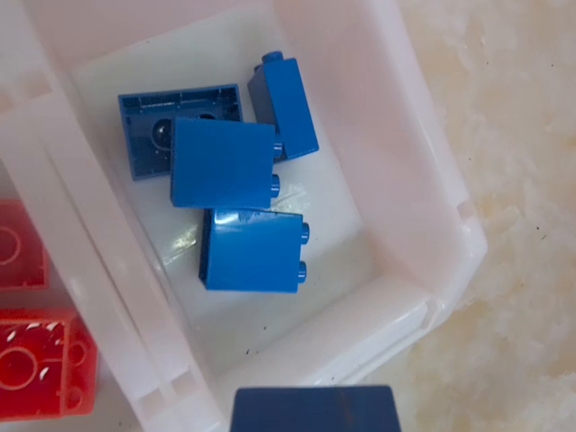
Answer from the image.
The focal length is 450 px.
From the camera's viewpoint, the closer of the surface at (199, 110) and the surface at (85, 261) is the surface at (85, 261).
Between the surface at (408, 276) and the surface at (522, 134), the one that comes first in depth is the surface at (408, 276).
From the camera's viewpoint, the closer of the surface at (14, 282) and the surface at (331, 214) is the surface at (14, 282).
Relative to the camera, the surface at (129, 286) sits at a depth of 13 centimetres.
